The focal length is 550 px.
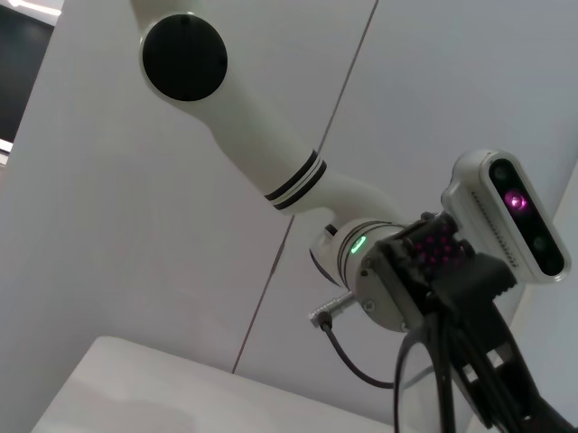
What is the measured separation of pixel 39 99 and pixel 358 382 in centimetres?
53.2

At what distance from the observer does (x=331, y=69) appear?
2.208ft

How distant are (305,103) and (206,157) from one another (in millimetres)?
139

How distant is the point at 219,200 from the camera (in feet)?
2.218

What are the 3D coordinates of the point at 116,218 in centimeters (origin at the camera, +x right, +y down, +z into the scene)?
(-21.4, 0.1, 65.9)

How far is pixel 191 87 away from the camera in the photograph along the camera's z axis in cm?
36.5

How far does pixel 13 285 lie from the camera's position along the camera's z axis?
2.138 ft

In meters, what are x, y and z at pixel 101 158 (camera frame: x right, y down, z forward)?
(-0.227, -0.070, 0.646)

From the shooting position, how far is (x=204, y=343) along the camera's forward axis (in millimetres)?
697

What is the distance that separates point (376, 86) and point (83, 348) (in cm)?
48.3

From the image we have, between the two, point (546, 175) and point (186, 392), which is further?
point (546, 175)

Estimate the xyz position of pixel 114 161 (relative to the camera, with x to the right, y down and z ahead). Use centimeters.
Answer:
(-21.4, -6.6, 64.9)

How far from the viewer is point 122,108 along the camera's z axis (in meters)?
0.641

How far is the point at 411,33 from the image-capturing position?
2.222 ft

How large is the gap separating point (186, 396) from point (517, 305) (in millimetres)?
465

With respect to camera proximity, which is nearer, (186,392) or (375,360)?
(186,392)

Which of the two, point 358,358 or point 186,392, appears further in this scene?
point 358,358

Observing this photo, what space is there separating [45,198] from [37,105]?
10.6cm

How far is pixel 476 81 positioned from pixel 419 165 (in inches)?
4.97

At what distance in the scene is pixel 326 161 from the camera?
69.3cm

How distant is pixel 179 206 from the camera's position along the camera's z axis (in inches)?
26.32
